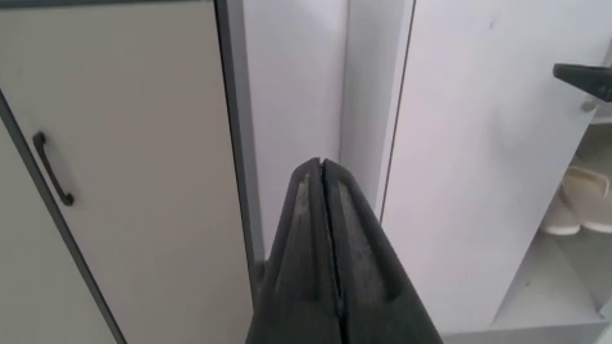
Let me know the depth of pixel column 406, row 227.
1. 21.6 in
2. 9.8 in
1.
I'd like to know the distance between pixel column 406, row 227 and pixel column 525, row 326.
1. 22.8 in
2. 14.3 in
2.
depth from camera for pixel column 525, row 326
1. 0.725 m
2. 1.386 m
1.
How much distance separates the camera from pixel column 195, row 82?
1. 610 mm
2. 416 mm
2.
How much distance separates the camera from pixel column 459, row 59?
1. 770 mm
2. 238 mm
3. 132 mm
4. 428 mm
4.
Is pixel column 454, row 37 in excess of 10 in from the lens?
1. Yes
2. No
1.
